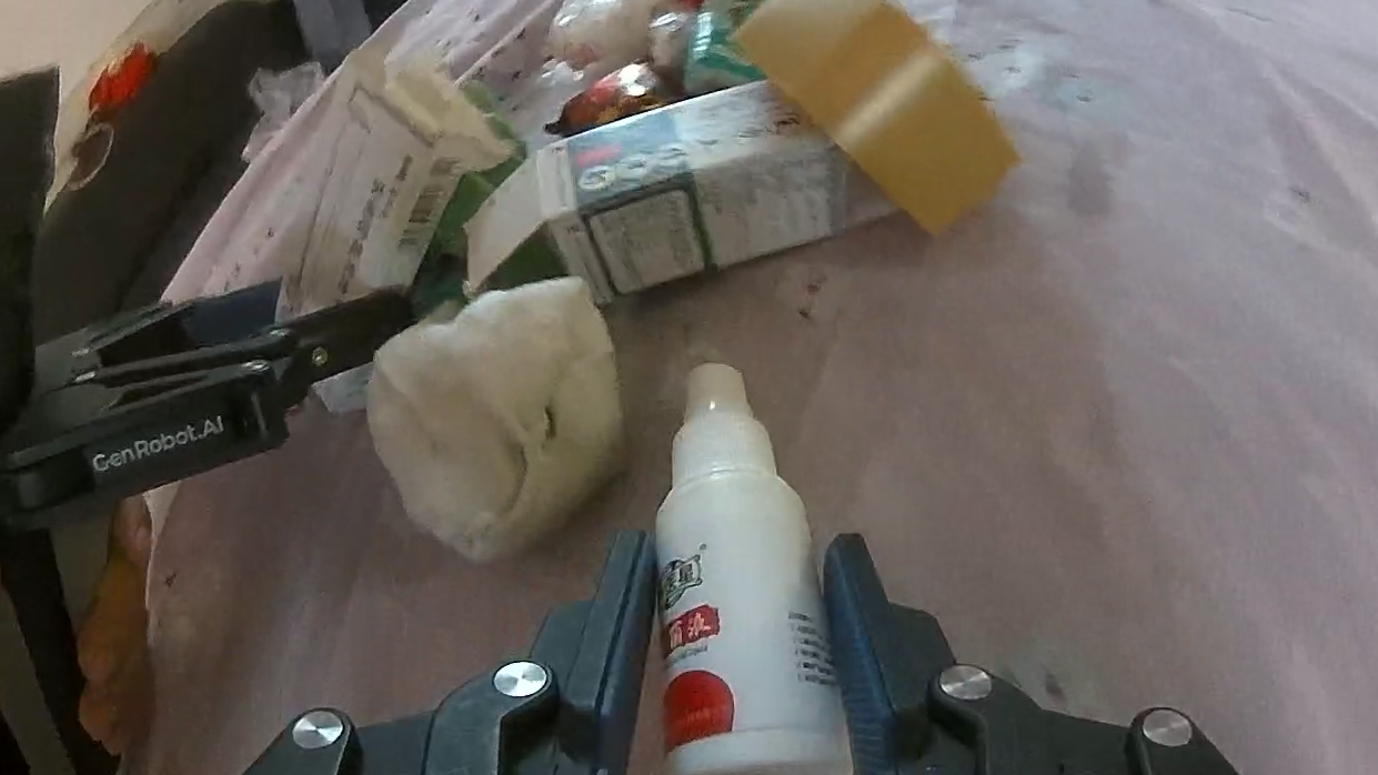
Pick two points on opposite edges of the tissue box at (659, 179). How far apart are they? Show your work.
Physical span ~ 4.6 cm
Opposite edges: (641, 114), (688, 275)
Span in pixels = sqrt((688 - 641)**2 + (275 - 114)**2) = 168 px
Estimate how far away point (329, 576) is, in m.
0.180
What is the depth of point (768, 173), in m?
0.166
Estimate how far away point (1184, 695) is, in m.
0.097
